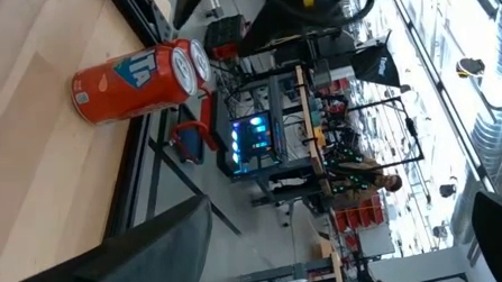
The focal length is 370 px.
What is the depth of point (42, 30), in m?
0.378
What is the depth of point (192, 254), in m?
0.092
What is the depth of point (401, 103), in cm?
450.0
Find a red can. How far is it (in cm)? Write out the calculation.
Pixel: (146, 80)
Opposite edges: (132, 54), (150, 111)
Apparent size = √((150 - 132)² + (111 - 54)²) = 60 px
True size ≈ 6.3 cm
Distance = focal length · true size / apparent size = 370 · 6.3 / 60 = 38.9 cm
